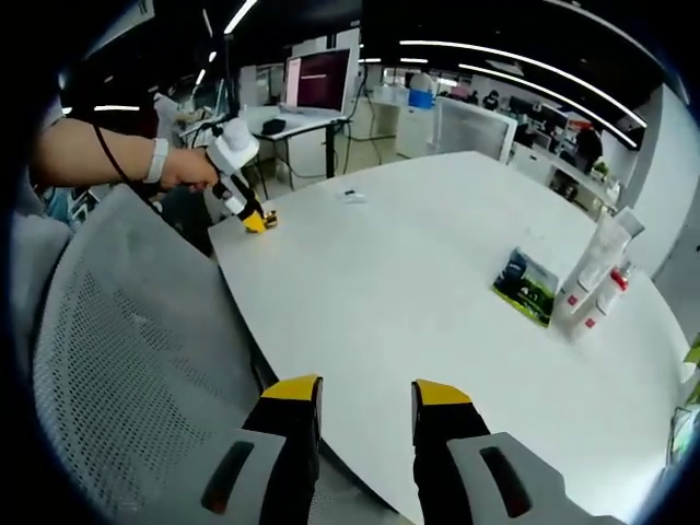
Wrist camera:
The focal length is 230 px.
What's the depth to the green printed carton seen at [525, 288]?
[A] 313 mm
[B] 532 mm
[A] 313 mm

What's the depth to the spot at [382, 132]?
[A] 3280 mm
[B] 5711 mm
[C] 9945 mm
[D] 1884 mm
[A] 3280 mm

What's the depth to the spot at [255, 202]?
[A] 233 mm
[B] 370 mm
[B] 370 mm

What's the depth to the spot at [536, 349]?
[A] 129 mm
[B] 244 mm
[B] 244 mm

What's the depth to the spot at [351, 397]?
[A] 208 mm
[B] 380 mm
[A] 208 mm

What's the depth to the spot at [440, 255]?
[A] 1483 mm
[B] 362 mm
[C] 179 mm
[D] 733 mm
[B] 362 mm

